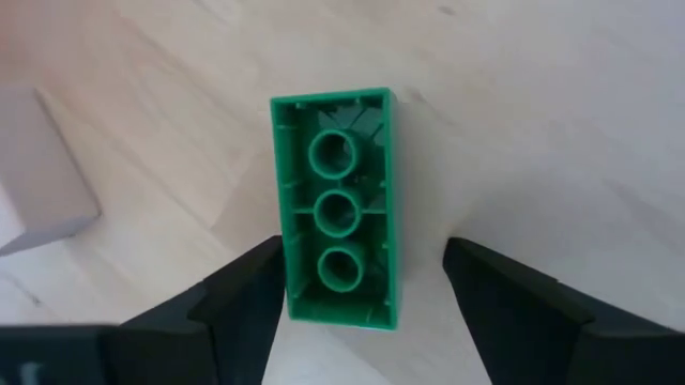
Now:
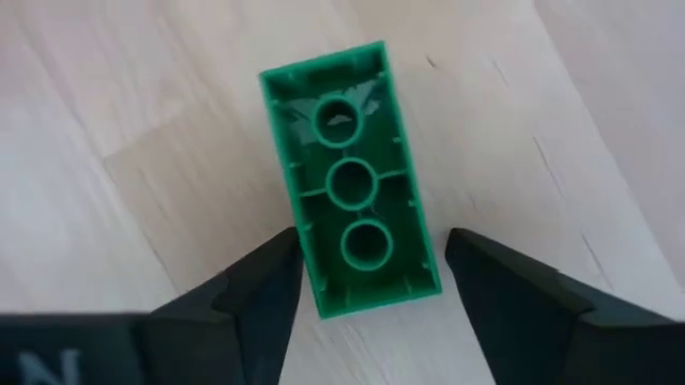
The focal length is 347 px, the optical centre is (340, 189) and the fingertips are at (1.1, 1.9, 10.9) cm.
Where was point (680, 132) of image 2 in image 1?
out of view
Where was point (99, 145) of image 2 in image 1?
[205, 221]
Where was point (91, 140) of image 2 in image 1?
[198, 218]
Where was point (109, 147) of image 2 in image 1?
[213, 219]
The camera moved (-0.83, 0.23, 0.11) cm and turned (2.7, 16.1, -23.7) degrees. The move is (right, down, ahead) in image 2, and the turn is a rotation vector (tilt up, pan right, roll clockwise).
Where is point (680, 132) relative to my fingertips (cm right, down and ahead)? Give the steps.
Match in image 1: out of view, so can't triangulate
Depth ≈ 10.1 cm
Right of the camera = (x − centre x) × depth / focal length = (680 − 340) × 10.1 / 347 = 9.9 cm
Down from the camera = (y − centre y) × depth / focal length = (132 − 189) × 10.1 / 347 = -1.7 cm
From the fingertips = (right, down, depth) − fingertips = (9.9, -1.7, 10.1) − (1.1, 1.9, 10.9) = (8.8, -3.6, -0.8) cm
Between the fingers? no
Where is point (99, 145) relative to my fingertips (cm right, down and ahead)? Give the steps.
Match in image 1: (205, 221)
Lens distortion: small, but the parallax is too slight for a reliable depth
Depth ≈ 10.4 cm
Right of the camera = (x − centre x) × depth / focal length = (99 − 340) × 10.4 / 347 = -7.2 cm
Down from the camera = (y − centre y) × depth / focal length = (145 − 189) × 10.4 / 347 = -1.3 cm
From the fingertips = (right, down, depth) − fingertips = (-7.2, -1.3, 10.4) − (1.1, 1.9, 10.9) = (-8.3, -3.2, -0.5) cm
Between the fingers? no
